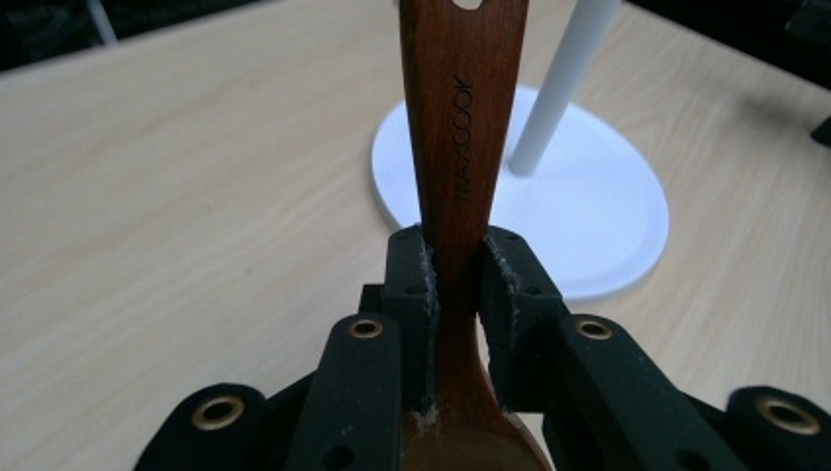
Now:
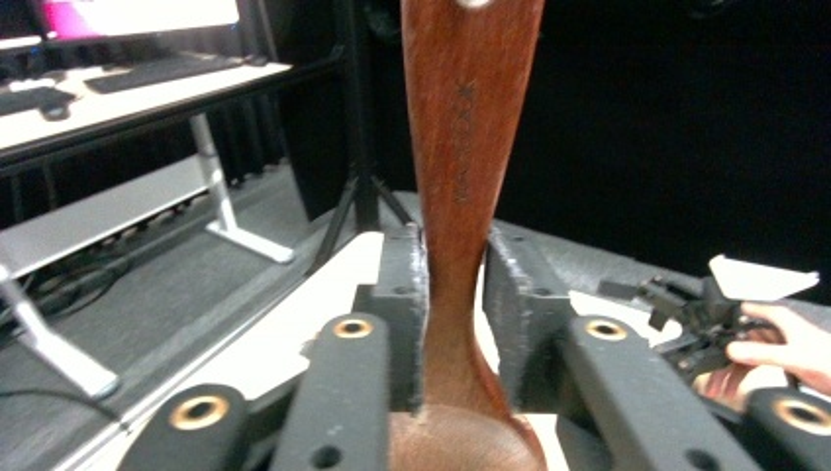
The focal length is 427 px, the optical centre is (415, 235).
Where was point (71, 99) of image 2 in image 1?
out of view
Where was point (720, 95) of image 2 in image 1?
out of view
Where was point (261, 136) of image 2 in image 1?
out of view
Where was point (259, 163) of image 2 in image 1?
out of view
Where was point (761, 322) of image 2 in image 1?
out of view
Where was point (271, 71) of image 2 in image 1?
out of view
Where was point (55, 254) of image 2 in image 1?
out of view
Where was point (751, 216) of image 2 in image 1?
out of view
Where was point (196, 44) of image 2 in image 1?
out of view
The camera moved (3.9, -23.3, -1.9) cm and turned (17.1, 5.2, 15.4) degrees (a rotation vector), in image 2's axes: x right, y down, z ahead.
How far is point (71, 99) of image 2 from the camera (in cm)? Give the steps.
Same point in image 1: out of view, so can't triangulate
Depth by eye ≈ 108.2 cm
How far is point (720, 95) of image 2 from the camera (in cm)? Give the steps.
Same point in image 1: out of view, so can't triangulate
Depth by eye ≈ 110.3 cm
